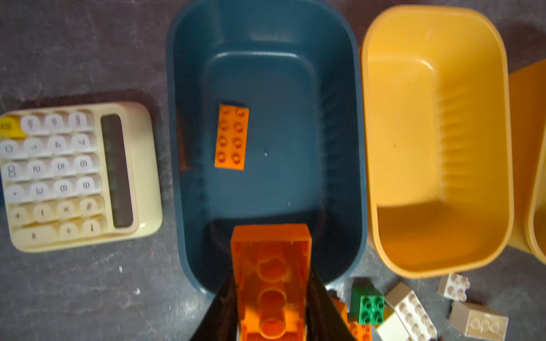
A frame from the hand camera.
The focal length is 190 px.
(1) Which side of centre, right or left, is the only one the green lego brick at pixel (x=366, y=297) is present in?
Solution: right
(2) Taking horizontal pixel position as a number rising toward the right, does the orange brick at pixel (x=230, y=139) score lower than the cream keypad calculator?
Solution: no
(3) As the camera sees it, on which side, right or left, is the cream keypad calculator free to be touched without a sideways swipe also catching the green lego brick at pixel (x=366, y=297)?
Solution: left
